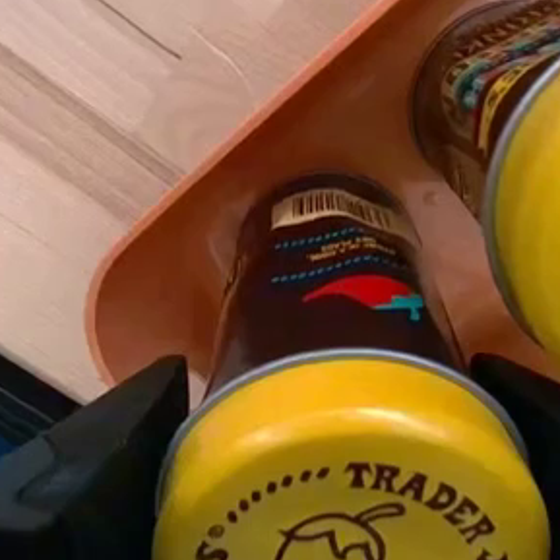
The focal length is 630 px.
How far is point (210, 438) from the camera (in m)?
0.07
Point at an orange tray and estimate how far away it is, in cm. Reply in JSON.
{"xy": [332, 123], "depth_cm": 17.2}
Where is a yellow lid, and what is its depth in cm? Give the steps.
Location: (353, 514)
Edge pixels: (163, 490), (535, 490)
Size in the image = 535 − 163 = 372 px
Actual size ≈ 4.3 cm
Depth = focal length × actual size ÷ size in the image = 630 × 4.3 ÷ 372 = 7.3 cm
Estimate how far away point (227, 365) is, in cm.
8.9
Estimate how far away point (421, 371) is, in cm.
7.5
